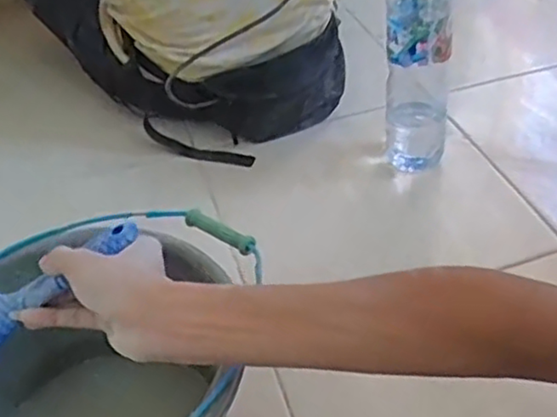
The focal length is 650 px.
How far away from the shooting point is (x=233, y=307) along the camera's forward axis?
0.423m

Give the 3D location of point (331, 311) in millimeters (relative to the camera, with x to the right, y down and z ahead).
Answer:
(35, 65, 409)

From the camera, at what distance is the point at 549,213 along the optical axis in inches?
33.20

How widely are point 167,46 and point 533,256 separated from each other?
0.582 meters

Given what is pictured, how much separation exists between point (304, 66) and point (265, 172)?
182mm

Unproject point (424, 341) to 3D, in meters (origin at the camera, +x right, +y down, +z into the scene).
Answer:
(0.092, 0.082, 0.392)

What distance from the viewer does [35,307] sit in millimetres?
495

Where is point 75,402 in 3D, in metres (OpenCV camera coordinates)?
(-0.189, 0.184, 0.641)

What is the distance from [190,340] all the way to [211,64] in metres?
0.614

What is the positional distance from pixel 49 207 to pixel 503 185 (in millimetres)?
687

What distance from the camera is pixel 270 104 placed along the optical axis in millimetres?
959

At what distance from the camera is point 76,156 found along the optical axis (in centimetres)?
110.6

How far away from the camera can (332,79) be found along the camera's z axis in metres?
1.050

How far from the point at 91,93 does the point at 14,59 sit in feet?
0.895

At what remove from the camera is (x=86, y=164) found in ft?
3.561

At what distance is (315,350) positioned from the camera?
41.2cm

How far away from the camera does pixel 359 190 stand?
0.921 meters
